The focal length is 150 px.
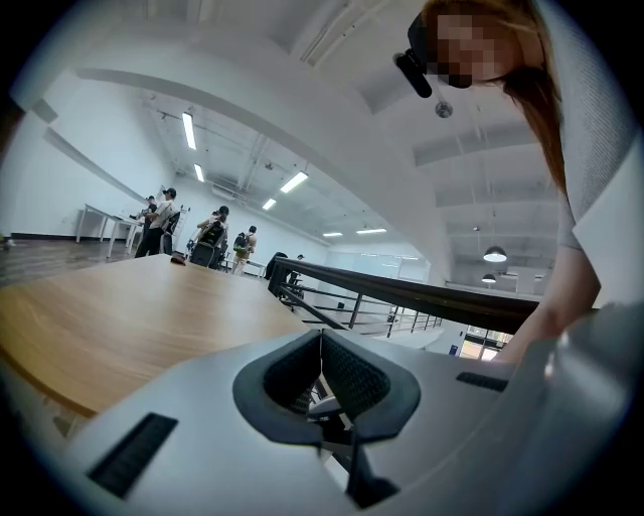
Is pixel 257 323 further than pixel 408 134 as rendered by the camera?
No

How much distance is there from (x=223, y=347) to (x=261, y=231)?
249.41 inches

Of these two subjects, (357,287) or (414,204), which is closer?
(357,287)

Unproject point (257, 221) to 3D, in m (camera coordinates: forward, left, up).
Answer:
(5.919, 2.701, 1.466)

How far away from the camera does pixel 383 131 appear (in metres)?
2.08

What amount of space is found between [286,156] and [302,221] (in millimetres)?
2974

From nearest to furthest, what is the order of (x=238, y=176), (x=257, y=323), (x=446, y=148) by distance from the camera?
(x=257, y=323) → (x=446, y=148) → (x=238, y=176)

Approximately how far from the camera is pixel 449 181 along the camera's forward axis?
2930 millimetres

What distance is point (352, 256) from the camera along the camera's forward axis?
19.802 ft

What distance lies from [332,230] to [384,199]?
3977 mm

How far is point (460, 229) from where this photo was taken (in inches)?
165.63

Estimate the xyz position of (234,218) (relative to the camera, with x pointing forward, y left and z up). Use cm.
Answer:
(550.1, 349.3, 153.8)

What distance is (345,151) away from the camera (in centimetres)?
171.6

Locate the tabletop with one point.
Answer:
[102,312]

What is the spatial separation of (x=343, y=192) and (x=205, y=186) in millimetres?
5207

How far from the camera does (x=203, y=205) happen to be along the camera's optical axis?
481.3cm

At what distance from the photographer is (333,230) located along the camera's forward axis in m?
6.21

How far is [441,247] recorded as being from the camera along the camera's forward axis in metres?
4.36
